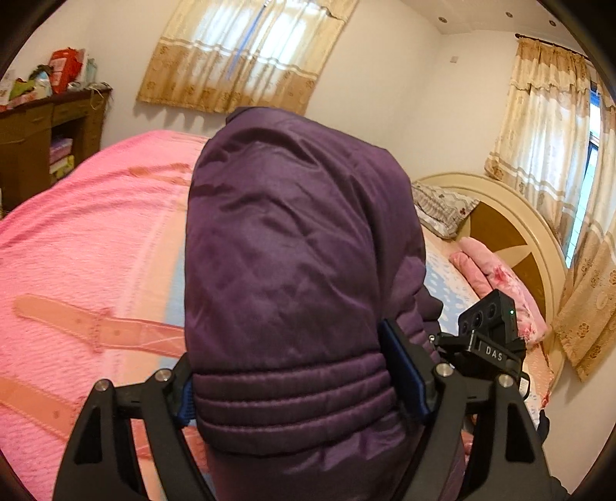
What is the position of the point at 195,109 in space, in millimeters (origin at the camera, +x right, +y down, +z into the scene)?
(-819, -1189, 1422)

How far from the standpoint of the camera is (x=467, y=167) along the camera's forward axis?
1249 mm

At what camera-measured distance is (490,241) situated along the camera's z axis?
3.464 ft

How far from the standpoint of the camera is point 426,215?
1257mm

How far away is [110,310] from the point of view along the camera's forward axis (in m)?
0.185

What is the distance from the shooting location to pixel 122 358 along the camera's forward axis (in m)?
0.156

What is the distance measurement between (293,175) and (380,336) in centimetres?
7.6

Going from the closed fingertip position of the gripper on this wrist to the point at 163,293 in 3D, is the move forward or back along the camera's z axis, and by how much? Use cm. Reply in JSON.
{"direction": "forward", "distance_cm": 10.9}

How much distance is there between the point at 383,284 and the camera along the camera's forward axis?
9.8 centimetres

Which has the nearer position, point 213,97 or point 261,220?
point 261,220

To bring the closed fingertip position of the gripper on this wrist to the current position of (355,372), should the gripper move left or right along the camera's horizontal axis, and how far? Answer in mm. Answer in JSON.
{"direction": "right", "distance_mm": 20}

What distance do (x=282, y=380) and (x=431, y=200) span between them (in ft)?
5.463

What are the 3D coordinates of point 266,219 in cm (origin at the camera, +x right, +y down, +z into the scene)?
(-1.1, -1.4, 7.7)

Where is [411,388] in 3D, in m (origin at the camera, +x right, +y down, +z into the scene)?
(0.041, 0.046, 0.070)

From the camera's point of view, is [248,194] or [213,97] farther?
[213,97]

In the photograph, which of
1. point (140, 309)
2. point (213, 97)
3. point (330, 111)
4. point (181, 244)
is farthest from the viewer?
point (330, 111)

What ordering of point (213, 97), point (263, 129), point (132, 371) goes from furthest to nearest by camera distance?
point (213, 97) > point (132, 371) > point (263, 129)

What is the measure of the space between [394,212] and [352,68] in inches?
87.15

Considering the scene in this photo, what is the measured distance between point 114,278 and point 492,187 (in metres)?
1.720

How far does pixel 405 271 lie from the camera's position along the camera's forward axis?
0.112 m

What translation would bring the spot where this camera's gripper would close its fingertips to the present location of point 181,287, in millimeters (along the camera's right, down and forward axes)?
(-144, -4, 128)

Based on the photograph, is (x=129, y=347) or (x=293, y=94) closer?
(x=129, y=347)

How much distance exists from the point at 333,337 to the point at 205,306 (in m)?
0.044

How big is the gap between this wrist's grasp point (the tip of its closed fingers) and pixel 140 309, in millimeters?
189

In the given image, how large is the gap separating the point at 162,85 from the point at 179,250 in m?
1.835

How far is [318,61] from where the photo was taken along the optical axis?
4.593 ft

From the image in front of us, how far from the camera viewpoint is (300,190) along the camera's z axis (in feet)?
0.266
